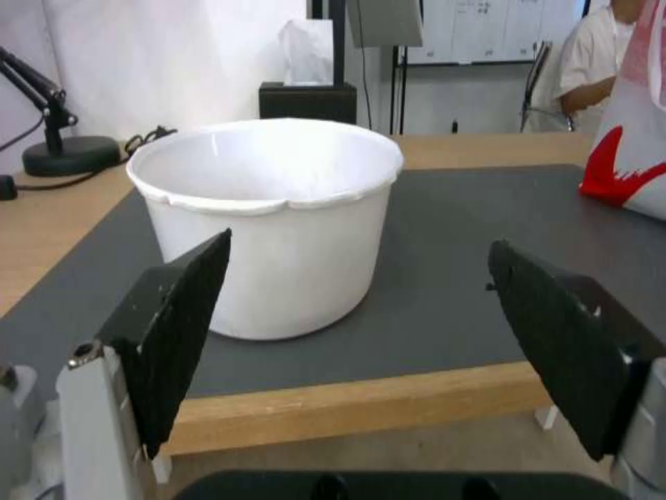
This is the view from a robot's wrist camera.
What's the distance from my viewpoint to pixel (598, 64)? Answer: 179.6 centimeters
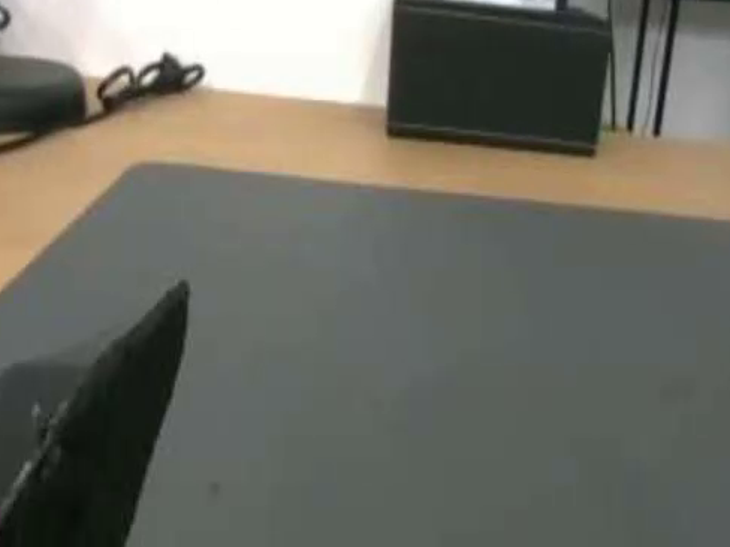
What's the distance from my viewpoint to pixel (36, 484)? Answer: 8.5 centimeters
